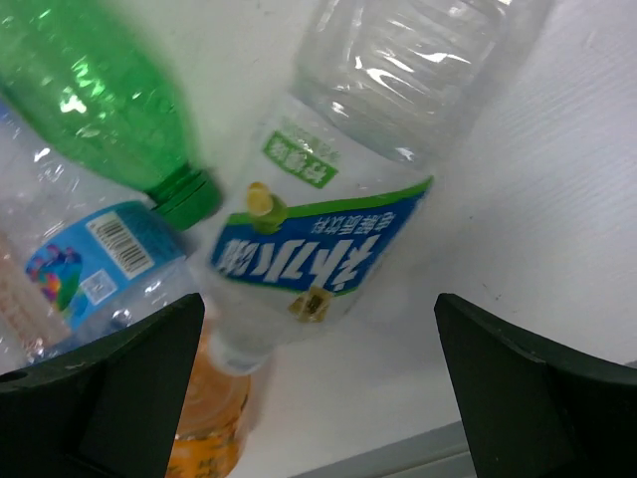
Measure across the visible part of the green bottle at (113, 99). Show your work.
Actual size ≈ 6.0 cm
Opposite edges: (59, 152), (153, 61)
Apparent size = √((153 - 59)² + (152 - 61)²) = 131 px
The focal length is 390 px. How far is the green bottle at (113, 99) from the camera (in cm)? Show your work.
Distance = focal length · actual size / apparent size = 390 · 6.0 / 131 = 17.9 cm
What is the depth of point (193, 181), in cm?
19.0
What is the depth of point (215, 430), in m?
0.191
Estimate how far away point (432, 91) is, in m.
0.167
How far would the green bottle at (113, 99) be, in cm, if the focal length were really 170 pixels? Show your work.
Distance = focal length · actual size / apparent size = 170 · 6.0 / 131 = 7.8 cm
